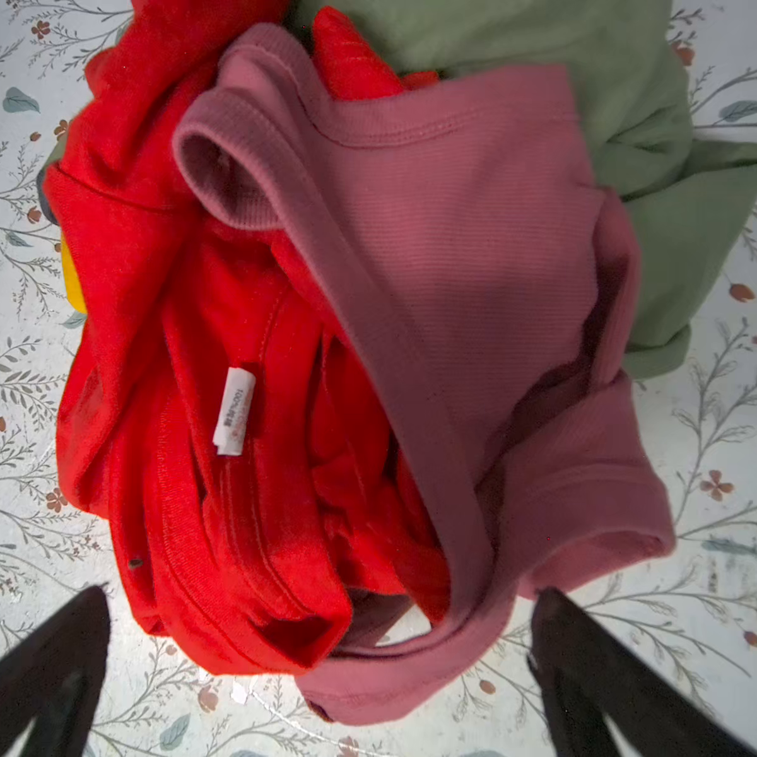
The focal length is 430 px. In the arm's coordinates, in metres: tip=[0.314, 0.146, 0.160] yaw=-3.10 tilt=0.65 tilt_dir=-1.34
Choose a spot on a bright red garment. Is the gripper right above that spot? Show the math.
Bright red garment: at (197, 392)
Going straight down, the gripper lands at: (342, 549)
Gap right in the picture ≈ -0.048 m
Gap up in the picture ≈ 0.051 m
Picture right, in the arm's axes = (cos(yaw), sin(yaw)) = (cos(-3.10), sin(-3.10)) = (-0.999, -0.042)
Picture up, in the arm's axes = (-sin(yaw), cos(yaw)) = (0.042, -0.999)
Move = gap right × picture right + gap up × picture up = -0.048 × (-0.999, -0.042) + 0.051 × (0.042, -0.999) = (0.050, -0.049) m
Goal = tip + move = (0.314, 0.146) + (0.050, -0.049) = (0.364, 0.097) m
Distance to move = √(0.050² + (-0.049)²) = 0.070 m
Lined up (within 0.02 m)? 0.070 ≥ 0.02, so no
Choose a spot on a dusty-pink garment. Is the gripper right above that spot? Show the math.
Dusty-pink garment: at (458, 263)
Going straight down, the gripper lands at: (342, 549)
Gap right in the picture ≈ 0.041 m
Gap up in the picture ≈ 0.088 m
Picture right, in the arm's axes = (cos(yaw), sin(yaw)) = (cos(-3.10), sin(-3.10)) = (-0.999, -0.042)
Picture up, in the arm's axes = (-sin(yaw), cos(yaw)) = (0.042, -0.999)
Move = gap right × picture right + gap up × picture up = 0.041 × (-0.999, -0.042) + 0.088 × (0.042, -0.999) = (-0.037, -0.090) m
Goal = tip + move = (0.314, 0.146) + (-0.037, -0.090) = (0.277, 0.056) m
Distance to move = √((-0.037)² + (-0.090)²) = 0.097 m
Lined up (within 0.02 m)? 0.097 ≥ 0.02, so no
